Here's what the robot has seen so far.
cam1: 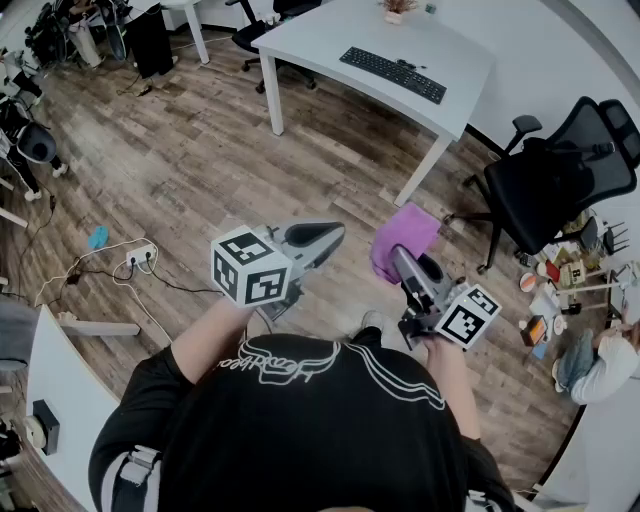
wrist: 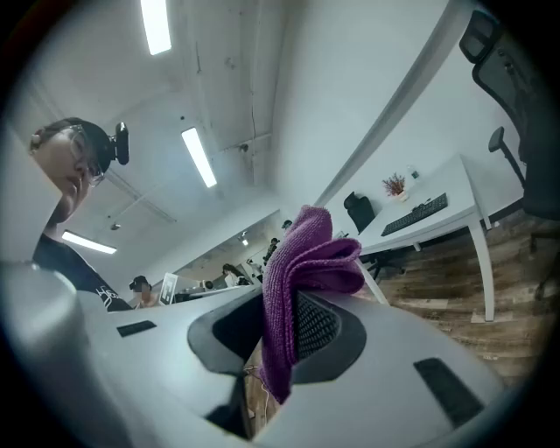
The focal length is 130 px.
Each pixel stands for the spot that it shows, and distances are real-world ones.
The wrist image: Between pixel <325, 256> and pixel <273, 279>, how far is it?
43 millimeters
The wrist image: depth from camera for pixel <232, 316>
62 millimeters
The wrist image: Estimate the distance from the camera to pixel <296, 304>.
92 millimeters
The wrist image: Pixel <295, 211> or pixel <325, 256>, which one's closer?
pixel <325, 256>
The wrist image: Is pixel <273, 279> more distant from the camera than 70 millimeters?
yes
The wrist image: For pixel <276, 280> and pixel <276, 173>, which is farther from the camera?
pixel <276, 173>
